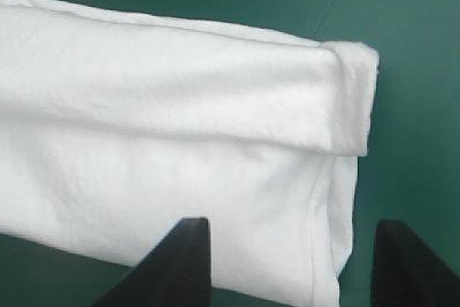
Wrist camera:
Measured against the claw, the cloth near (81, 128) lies left.
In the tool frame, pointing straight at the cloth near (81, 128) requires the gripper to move down.
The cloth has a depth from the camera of 27.0 centimetres.
